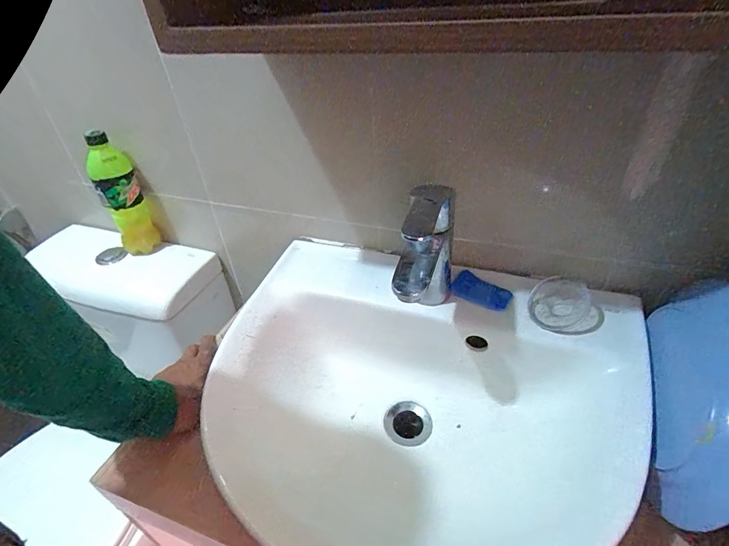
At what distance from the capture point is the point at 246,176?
0.62m

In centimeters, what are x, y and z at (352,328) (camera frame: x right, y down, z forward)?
(-1.7, 7.8, 56.5)

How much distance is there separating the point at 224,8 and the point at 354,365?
1.450 feet

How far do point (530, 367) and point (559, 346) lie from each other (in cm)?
4.8

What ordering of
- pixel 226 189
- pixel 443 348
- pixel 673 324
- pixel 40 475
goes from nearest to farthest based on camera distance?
pixel 673 324 < pixel 443 348 < pixel 226 189 < pixel 40 475

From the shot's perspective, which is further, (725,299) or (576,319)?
(576,319)

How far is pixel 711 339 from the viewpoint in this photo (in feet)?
1.23

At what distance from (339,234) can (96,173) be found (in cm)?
41.4

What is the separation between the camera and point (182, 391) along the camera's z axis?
0.51 meters

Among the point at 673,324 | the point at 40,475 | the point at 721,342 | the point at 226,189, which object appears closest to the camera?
the point at 721,342

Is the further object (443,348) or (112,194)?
(112,194)

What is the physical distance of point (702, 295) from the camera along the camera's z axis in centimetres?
40.6

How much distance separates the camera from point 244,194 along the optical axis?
25.33 inches

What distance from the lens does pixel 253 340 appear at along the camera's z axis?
1.706ft

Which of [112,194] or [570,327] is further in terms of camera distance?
[112,194]

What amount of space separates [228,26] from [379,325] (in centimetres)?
37.8

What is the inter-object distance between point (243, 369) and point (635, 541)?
0.44 metres

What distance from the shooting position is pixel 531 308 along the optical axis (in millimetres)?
489

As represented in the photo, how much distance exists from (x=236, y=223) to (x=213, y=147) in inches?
9.19

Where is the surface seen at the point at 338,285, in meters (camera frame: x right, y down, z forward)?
(-0.037, 0.017, 0.567)

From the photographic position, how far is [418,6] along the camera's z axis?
0.20 metres

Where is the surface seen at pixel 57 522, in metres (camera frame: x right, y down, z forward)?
(-0.665, 0.541, 0.859)

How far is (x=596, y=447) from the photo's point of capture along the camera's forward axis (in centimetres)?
40.4
